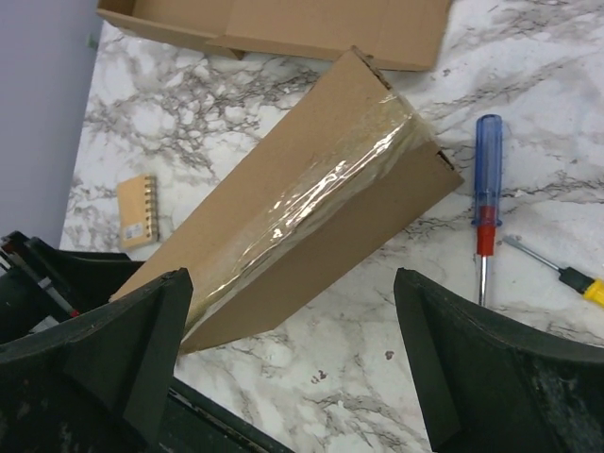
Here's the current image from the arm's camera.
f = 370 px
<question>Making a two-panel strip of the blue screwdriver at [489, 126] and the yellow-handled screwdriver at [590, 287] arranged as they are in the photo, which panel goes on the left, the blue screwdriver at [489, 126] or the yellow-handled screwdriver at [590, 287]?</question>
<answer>The blue screwdriver</answer>
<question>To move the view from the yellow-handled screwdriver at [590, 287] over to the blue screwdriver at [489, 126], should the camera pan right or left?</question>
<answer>Left</answer>
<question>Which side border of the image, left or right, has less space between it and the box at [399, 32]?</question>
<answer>Right</answer>
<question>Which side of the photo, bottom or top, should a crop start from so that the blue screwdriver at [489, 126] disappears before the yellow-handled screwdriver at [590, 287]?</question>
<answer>Top</answer>
